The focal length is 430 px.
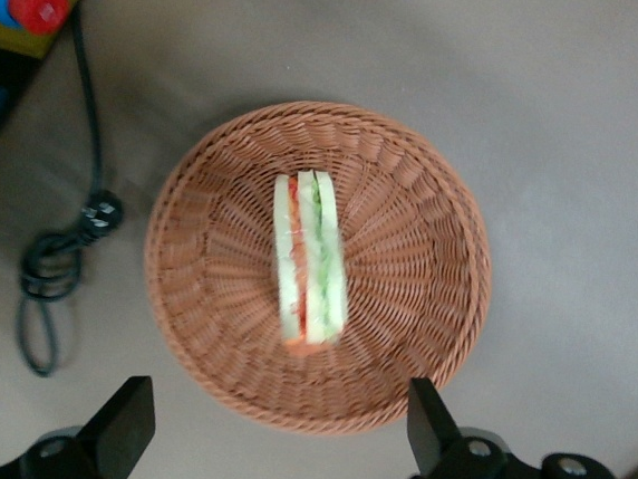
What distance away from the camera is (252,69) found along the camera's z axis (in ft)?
1.265

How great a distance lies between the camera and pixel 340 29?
371 mm

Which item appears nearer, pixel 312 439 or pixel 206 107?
pixel 206 107

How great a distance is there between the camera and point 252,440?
0.467 metres

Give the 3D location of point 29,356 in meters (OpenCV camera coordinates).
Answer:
(-0.321, 0.130, 0.473)

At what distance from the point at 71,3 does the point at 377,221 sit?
0.322m

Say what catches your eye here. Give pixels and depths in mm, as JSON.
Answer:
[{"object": "sandwich", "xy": [308, 258], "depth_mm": 319}]

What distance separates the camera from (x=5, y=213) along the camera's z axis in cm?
44.0

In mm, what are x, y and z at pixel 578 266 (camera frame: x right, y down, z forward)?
(236, 24, 392)

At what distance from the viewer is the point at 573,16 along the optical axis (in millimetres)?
351

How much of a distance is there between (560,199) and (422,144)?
148mm

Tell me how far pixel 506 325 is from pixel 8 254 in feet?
1.677

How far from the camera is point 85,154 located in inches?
16.44

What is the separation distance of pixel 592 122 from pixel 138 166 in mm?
409

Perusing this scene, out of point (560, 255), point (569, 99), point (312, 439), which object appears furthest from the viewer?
point (312, 439)

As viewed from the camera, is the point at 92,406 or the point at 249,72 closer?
the point at 249,72

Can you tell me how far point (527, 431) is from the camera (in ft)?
1.418

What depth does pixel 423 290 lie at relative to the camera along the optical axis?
39.9 centimetres
